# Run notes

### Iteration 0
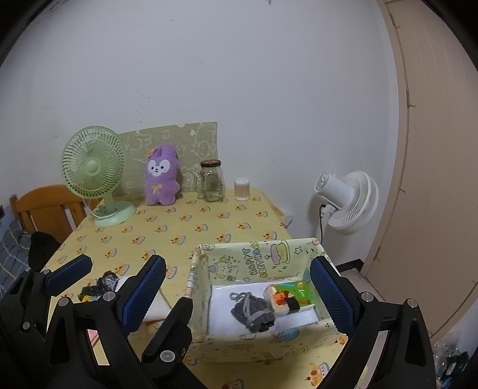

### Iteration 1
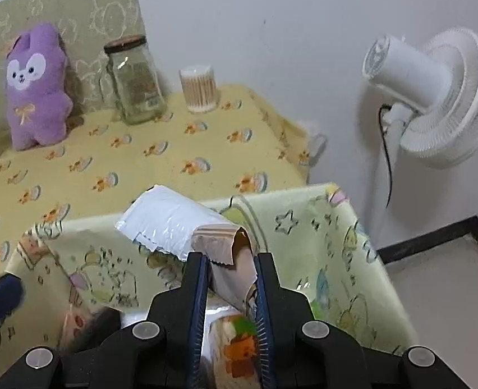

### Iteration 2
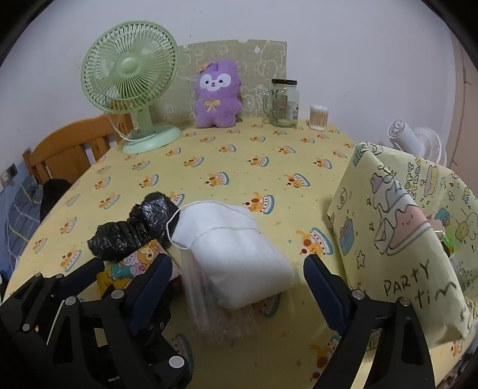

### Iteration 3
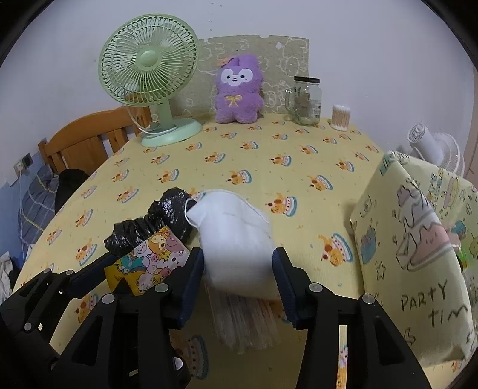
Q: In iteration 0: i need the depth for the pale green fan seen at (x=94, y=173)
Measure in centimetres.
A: About 38.9 cm
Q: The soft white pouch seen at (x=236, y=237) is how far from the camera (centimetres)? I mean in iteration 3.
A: About 11.8 cm
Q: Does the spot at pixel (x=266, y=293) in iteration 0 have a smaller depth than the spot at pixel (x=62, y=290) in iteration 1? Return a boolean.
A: False
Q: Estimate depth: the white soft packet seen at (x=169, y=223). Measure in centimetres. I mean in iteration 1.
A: About 13.8 cm
